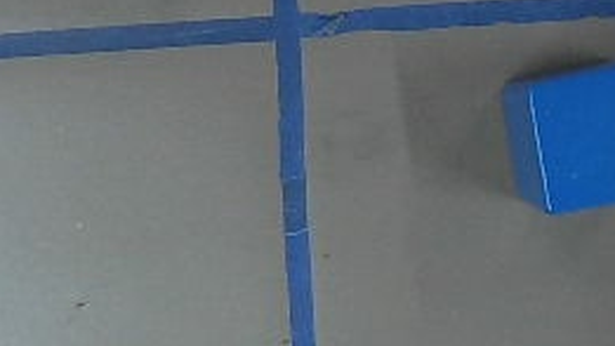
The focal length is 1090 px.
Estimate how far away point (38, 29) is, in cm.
44.6
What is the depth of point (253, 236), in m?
0.46
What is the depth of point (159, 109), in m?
0.45
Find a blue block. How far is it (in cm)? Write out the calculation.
Position in the image: (592, 132)
Edge pixels: (580, 72), (603, 204)
Apparent span = √((603 − 580)² + (204 − 72)²) = 134 px
Real span ≈ 5.0 cm
Distance from the camera = focal length × real span ÷ apparent span = 1090 × 5.0 ÷ 134 = 40.7 cm
